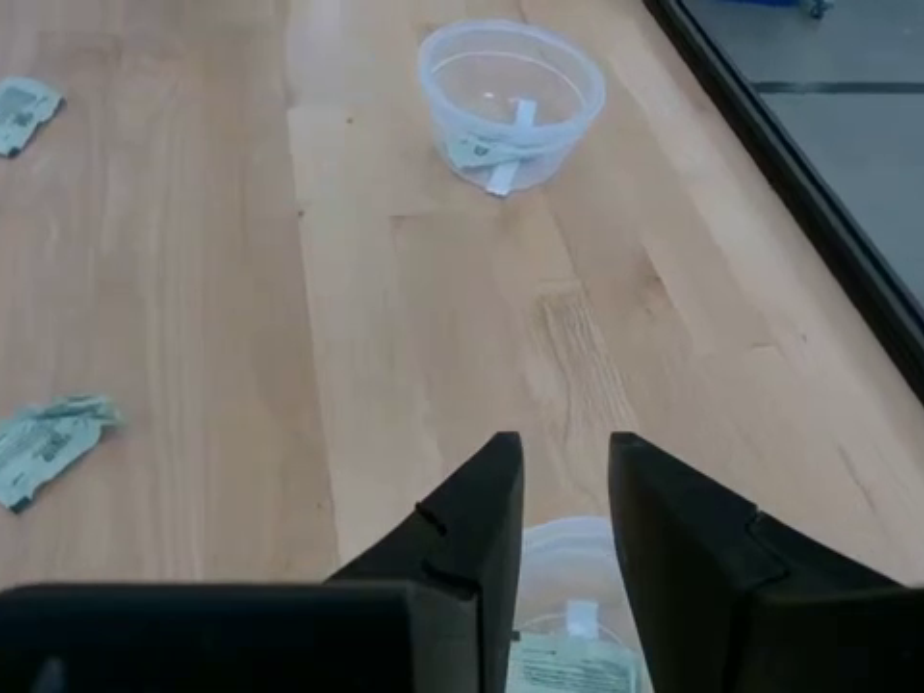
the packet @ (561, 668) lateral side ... right
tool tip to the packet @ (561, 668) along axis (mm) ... 70
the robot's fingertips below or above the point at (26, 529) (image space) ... above
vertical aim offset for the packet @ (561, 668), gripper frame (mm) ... 125 down
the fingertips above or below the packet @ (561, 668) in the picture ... above
